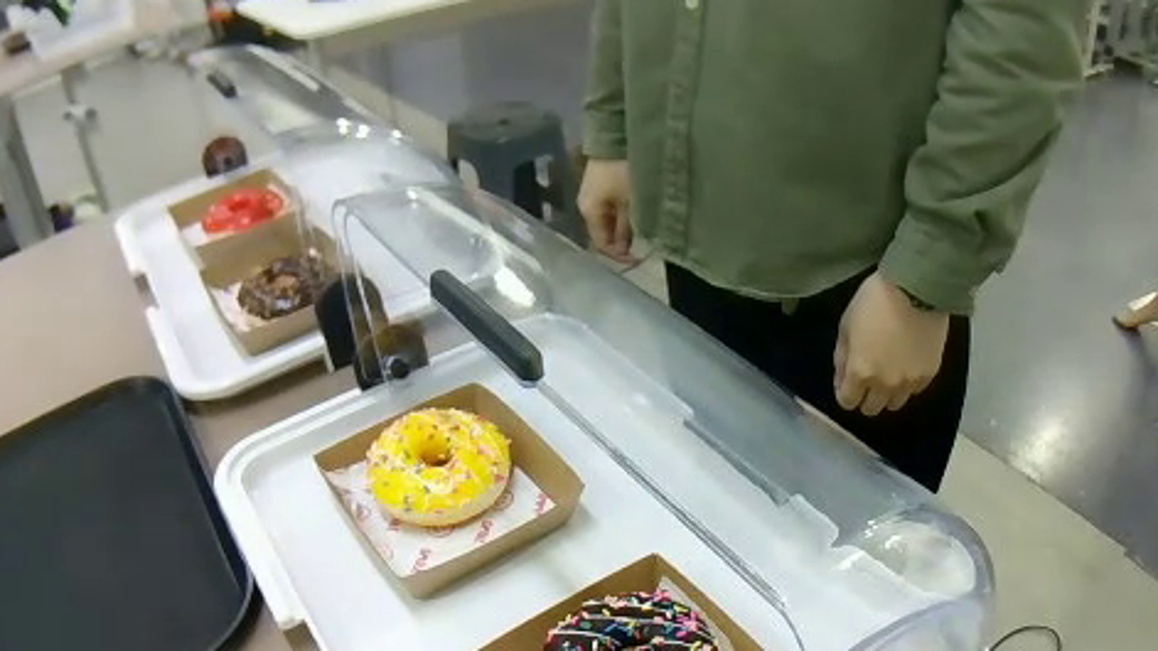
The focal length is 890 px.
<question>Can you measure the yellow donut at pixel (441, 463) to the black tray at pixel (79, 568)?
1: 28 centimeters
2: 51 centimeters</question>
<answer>1: 28 centimeters</answer>
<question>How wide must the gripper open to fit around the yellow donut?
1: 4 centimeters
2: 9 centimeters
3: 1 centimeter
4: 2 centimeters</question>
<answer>2: 9 centimeters</answer>
